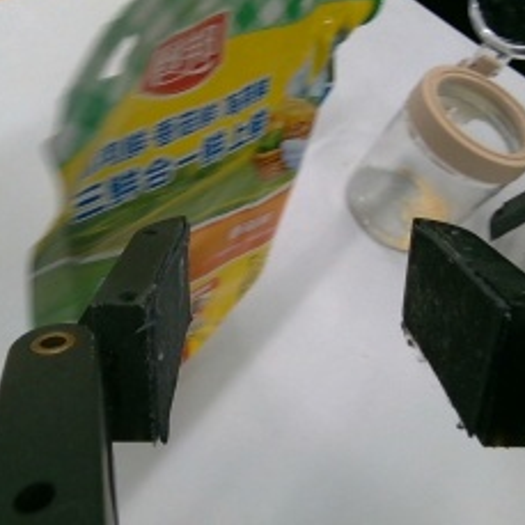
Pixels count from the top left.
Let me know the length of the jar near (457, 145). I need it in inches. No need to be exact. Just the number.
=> 5
